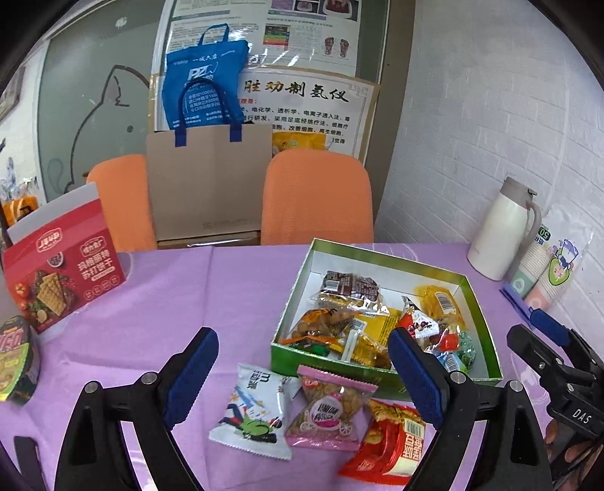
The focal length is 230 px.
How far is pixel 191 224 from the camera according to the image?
72.4 centimetres

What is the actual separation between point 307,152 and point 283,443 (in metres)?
0.702

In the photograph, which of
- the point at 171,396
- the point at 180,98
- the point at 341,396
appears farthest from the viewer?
the point at 180,98

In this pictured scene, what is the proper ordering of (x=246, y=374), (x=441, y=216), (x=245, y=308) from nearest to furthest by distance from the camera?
(x=246, y=374), (x=245, y=308), (x=441, y=216)

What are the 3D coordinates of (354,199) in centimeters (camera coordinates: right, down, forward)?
(16.7, -21.3, 72.4)

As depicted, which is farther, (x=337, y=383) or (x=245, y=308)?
(x=245, y=308)

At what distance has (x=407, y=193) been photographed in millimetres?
917

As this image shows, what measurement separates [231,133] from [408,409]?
77.9cm

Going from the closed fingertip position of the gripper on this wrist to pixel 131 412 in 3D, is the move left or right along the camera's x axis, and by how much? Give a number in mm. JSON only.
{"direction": "left", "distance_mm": 54}

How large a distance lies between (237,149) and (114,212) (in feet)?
1.685

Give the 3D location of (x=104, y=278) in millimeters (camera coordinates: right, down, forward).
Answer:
(-334, 21, 286)

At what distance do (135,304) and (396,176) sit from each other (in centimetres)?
109.2

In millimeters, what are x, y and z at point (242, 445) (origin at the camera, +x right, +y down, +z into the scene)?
(-58, 169, 166)

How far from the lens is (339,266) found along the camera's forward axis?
1.261ft

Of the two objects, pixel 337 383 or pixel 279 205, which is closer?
pixel 337 383

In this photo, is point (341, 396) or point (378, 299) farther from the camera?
point (378, 299)

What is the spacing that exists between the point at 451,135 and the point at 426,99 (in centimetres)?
22.8

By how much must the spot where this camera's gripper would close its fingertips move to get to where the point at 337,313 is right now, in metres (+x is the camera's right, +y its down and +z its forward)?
(0.041, 0.021, 0.138)

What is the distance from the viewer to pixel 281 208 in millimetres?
671

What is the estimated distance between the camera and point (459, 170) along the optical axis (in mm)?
612

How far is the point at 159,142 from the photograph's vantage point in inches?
21.59

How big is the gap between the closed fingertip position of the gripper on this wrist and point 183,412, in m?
0.081

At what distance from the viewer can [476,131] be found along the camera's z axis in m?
0.495

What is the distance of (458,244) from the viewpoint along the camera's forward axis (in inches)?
23.10

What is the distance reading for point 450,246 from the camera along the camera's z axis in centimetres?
56.6

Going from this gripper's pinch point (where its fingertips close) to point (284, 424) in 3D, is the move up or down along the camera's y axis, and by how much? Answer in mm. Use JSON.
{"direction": "down", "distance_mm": 116}

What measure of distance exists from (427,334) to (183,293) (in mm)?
349
